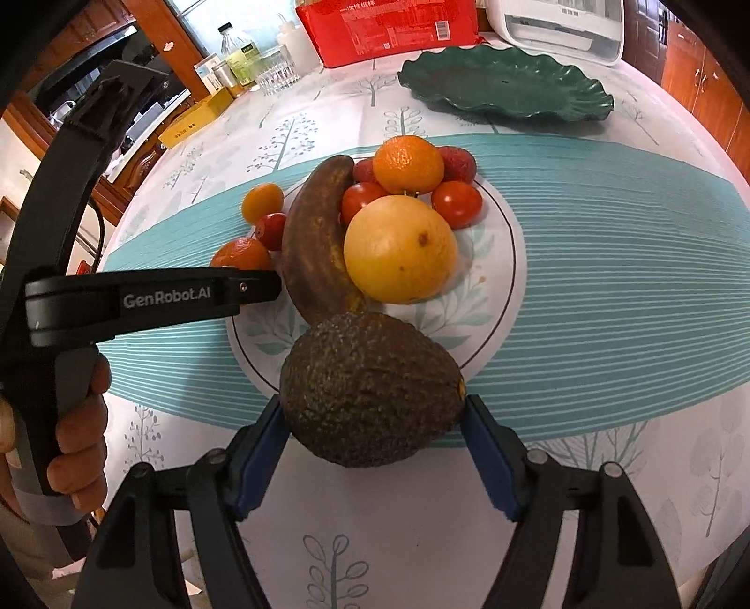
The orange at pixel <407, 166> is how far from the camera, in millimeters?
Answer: 133 millimeters
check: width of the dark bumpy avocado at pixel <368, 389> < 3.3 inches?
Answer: Yes
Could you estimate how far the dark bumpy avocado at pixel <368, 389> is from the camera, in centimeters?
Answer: 8.7 centimeters
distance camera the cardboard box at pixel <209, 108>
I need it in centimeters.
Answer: 39.5 centimeters
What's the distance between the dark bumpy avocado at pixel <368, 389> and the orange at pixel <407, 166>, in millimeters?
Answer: 114 millimeters
